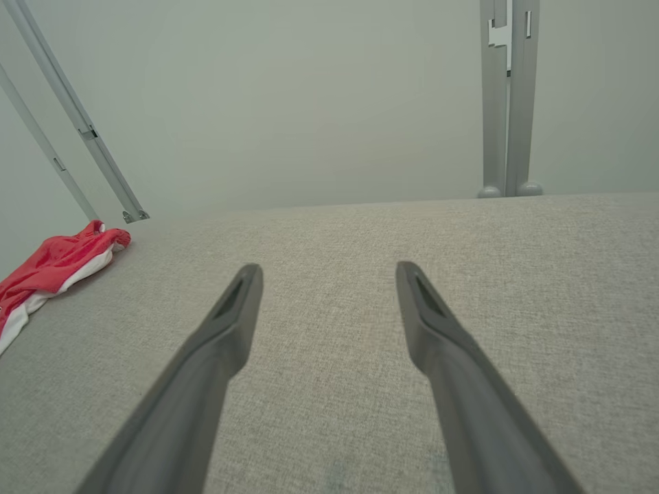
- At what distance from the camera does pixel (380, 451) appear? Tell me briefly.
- 160 mm.
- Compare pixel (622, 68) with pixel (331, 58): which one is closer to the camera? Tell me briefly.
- Going with pixel (622, 68).
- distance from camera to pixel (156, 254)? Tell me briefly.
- It's 405 mm away.
